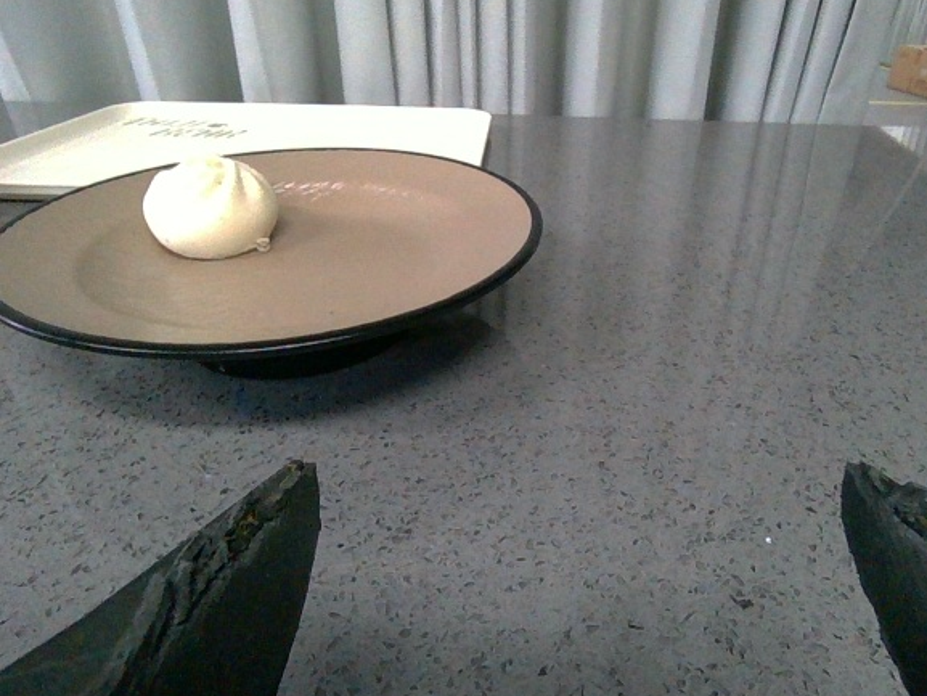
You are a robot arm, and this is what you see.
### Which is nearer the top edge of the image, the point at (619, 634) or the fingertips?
The fingertips.

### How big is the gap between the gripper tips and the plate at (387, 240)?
Approximately 241 mm.

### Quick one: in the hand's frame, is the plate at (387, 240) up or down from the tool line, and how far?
48 mm down.

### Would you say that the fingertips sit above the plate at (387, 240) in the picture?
No.

